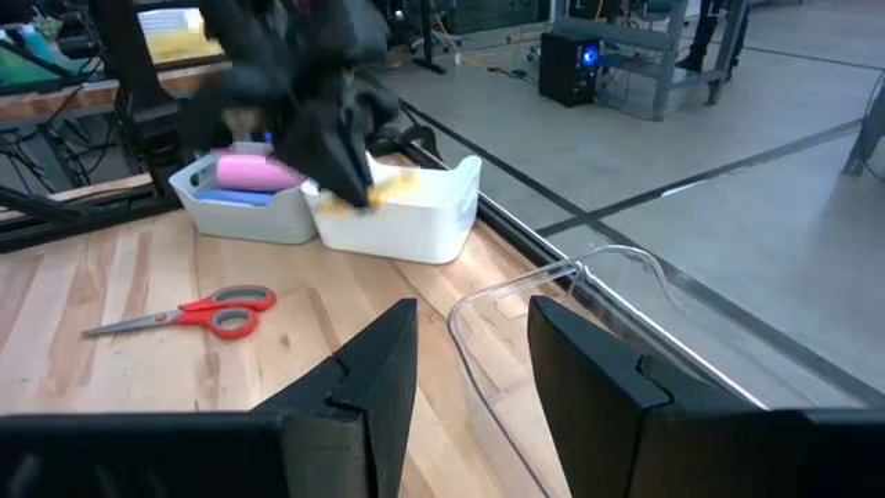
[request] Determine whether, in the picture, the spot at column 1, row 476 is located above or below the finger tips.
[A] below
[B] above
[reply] A
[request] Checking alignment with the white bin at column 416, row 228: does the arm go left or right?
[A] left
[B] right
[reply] A
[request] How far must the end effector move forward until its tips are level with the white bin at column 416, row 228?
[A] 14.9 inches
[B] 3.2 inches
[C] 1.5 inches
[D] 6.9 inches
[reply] A
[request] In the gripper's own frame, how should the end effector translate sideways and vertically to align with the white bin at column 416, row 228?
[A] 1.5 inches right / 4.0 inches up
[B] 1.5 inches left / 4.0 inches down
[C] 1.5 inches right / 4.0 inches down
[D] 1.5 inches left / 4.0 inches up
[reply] B
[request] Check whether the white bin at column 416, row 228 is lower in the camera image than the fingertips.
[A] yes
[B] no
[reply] B
